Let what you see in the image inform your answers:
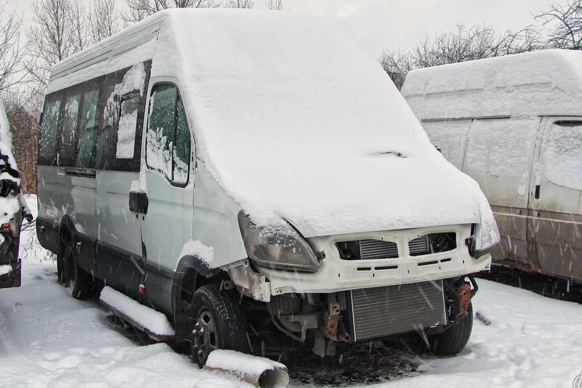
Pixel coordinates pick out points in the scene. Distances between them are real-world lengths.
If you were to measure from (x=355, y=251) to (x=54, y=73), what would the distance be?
6.19m

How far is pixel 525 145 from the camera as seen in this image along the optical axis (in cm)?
697

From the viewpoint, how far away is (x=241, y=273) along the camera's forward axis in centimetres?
378

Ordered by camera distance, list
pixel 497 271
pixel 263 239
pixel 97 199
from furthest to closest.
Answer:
pixel 497 271, pixel 97 199, pixel 263 239

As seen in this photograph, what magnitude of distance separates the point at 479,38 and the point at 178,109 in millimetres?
25128

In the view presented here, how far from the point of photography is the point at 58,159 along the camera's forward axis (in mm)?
7645

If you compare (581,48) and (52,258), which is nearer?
(52,258)

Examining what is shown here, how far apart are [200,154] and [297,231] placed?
3.27ft

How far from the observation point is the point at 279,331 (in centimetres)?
415

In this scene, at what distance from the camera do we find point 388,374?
4.53 meters

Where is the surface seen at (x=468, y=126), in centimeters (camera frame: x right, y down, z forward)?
(230, -88, 781)

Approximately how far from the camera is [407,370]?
4585mm

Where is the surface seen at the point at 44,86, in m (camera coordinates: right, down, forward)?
(-9.78, -4.25, 23.75)

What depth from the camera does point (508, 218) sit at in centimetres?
718

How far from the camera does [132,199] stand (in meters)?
5.18

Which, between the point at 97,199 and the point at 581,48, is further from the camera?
the point at 581,48

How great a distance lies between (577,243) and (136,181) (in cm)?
457

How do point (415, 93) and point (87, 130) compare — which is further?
point (415, 93)

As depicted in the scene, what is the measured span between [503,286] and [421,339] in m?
2.90

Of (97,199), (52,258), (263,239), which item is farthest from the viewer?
(52,258)

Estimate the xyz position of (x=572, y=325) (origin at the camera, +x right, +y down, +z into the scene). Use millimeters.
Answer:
(2473, 1157, 5302)

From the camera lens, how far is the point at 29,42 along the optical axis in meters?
24.9

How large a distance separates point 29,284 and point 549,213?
6386mm
